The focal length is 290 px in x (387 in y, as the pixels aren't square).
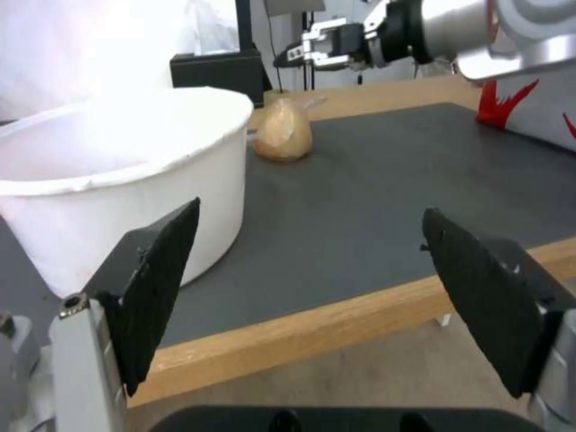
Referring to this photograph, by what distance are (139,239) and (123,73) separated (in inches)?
30.66

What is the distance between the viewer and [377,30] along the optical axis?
0.351 m

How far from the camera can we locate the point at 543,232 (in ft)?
0.907

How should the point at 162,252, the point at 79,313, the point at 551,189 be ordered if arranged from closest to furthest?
the point at 79,313 < the point at 162,252 < the point at 551,189

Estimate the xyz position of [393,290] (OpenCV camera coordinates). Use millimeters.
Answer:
(86, 44, 233)

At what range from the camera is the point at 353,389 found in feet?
3.315

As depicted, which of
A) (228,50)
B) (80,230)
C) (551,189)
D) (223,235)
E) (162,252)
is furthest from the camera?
(228,50)

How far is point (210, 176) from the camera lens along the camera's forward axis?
0.221m

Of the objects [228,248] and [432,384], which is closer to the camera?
[228,248]

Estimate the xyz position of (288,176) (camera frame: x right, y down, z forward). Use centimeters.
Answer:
(0.2, -4.2, 39.5)

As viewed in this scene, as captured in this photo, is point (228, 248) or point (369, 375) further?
point (369, 375)

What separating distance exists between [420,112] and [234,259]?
0.500m

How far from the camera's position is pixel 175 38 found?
725 mm

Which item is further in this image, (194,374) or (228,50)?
(228,50)

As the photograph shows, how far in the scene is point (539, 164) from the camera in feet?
1.267

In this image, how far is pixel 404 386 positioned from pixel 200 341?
995 millimetres

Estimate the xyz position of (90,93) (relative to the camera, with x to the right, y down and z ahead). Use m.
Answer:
(-0.493, -0.233, 0.725)

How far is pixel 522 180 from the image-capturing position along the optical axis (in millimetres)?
353

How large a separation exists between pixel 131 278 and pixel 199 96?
310 mm

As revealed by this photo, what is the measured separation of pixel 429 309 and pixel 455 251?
0.484ft

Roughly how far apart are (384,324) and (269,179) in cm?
21.6

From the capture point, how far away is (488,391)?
0.969 m

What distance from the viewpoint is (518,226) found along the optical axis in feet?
0.935
